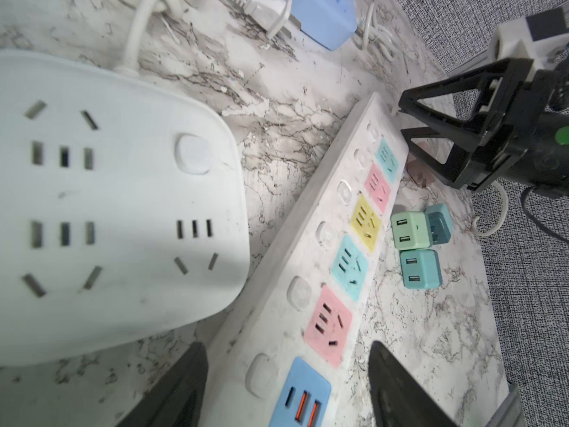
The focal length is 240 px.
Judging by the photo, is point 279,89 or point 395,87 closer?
point 279,89

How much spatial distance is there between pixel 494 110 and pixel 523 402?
0.63 m

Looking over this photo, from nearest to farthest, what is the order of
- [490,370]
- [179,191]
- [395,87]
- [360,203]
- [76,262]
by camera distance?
1. [76,262]
2. [179,191]
3. [360,203]
4. [395,87]
5. [490,370]

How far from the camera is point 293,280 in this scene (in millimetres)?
128

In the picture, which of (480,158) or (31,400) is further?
(480,158)

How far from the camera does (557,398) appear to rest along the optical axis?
456mm

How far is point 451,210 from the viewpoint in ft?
1.45

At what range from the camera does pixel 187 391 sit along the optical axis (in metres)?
0.07

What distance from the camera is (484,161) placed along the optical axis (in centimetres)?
21.6

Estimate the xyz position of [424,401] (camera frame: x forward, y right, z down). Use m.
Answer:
(0.064, 0.038, 0.048)

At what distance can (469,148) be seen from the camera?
0.697 ft

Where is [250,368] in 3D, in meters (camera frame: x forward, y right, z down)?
(0.102, -0.015, 0.063)

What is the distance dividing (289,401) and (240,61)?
201mm

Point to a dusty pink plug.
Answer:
(420,171)

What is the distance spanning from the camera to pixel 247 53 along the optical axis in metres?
0.18

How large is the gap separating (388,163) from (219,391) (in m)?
0.21

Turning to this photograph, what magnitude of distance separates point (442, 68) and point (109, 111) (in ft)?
2.49

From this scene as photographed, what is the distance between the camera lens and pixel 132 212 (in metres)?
0.09
